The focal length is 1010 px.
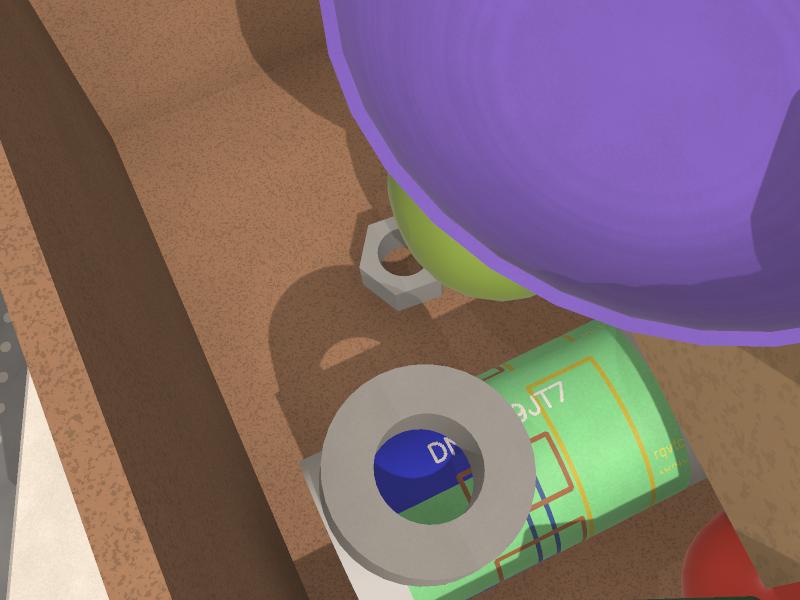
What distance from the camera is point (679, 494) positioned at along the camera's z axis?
36.7 cm

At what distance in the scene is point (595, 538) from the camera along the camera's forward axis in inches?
14.27

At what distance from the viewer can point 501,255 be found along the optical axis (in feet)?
0.679

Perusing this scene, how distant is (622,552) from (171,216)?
0.224 m

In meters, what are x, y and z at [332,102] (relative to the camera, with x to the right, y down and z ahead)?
(-0.029, -0.086, 0.439)

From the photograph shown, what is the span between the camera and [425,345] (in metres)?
0.394

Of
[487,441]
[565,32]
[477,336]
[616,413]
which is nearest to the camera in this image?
[565,32]

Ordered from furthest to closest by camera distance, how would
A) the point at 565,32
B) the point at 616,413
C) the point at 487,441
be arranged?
the point at 616,413 > the point at 487,441 > the point at 565,32

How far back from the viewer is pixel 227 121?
0.438m

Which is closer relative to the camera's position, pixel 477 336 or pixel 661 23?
pixel 661 23

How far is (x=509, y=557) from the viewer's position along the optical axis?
1.032 ft

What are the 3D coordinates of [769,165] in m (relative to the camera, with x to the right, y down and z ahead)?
(0.091, -0.033, 0.248)

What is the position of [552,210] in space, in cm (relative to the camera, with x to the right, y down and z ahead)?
(3.6, -2.1, 23.8)

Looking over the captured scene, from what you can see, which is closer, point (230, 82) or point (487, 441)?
point (487, 441)

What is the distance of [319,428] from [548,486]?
10.7 centimetres

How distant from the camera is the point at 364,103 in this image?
20.8cm

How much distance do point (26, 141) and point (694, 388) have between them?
0.188m

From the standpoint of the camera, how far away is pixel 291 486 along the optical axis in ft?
1.233

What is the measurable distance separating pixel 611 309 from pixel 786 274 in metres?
0.053

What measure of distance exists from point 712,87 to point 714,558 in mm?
146

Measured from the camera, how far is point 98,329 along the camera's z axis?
193 millimetres

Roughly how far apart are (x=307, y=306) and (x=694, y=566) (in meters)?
0.176
